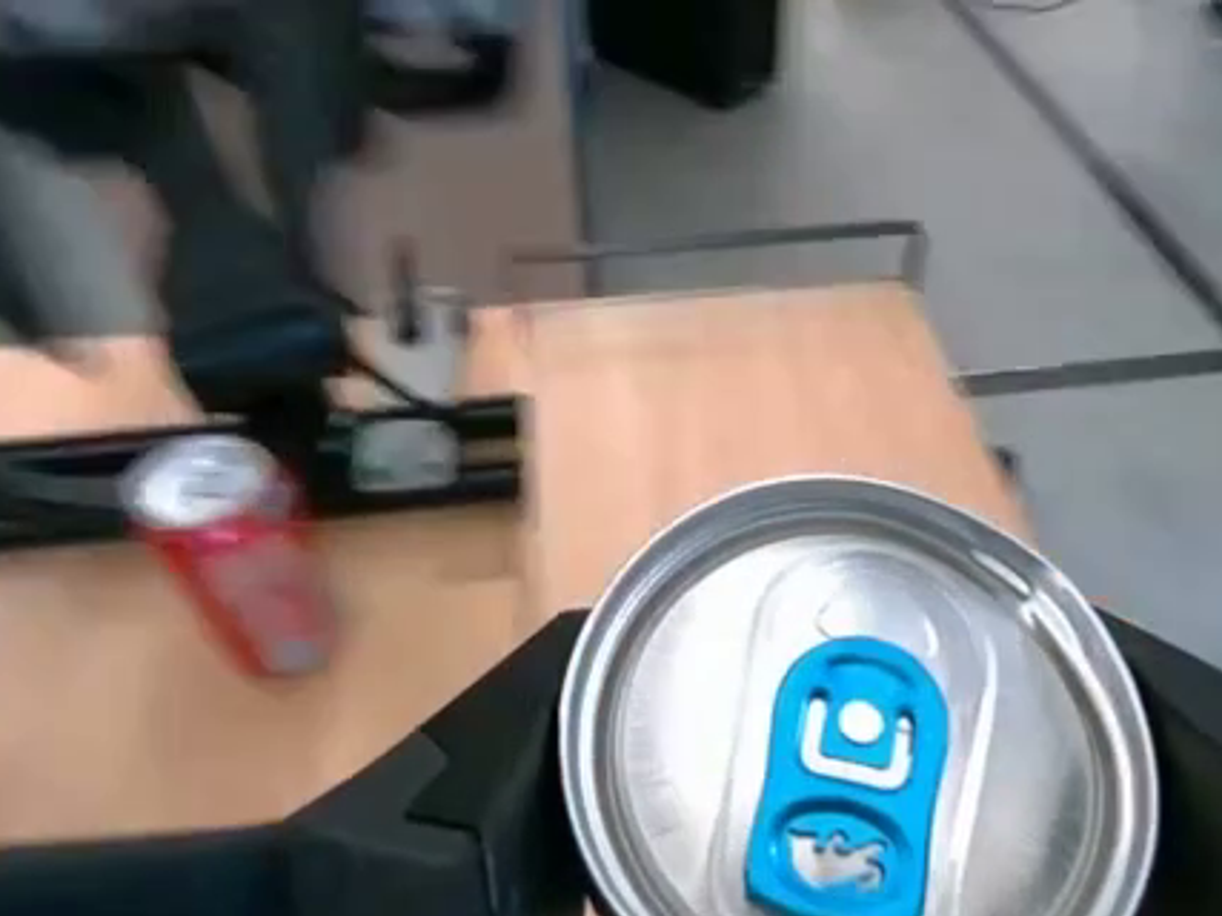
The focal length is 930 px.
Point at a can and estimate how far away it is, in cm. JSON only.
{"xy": [210, 490], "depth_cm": 40.3}
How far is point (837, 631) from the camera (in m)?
0.085
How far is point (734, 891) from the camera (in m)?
0.075
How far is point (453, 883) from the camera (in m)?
0.063
